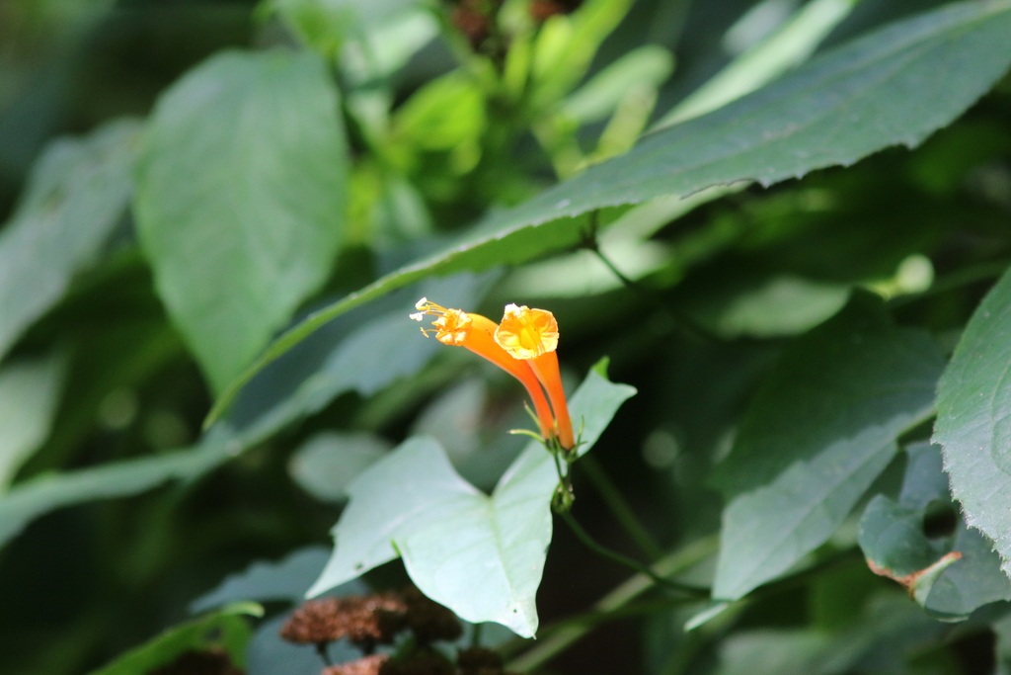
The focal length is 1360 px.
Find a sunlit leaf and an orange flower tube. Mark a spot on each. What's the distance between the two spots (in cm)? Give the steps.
Sunlit leaf: pixel (464, 523), depth ≈ 21.4 cm
Orange flower tube: pixel (486, 348), depth ≈ 22.3 cm
Difference across the image ≈ 2.8 cm
Depth difference = 22.3 − 21.4 = 0.9 cm
Distance = √(difference across the image² + depth difference²) = √(2.8² + 0.9²) = 2.9 cm
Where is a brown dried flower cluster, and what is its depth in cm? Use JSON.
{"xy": [348, 620], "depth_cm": 23.0}
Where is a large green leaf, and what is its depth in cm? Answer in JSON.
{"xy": [242, 200], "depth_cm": 31.0}
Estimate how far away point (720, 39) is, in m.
0.41
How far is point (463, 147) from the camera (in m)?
0.40
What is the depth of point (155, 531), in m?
0.40
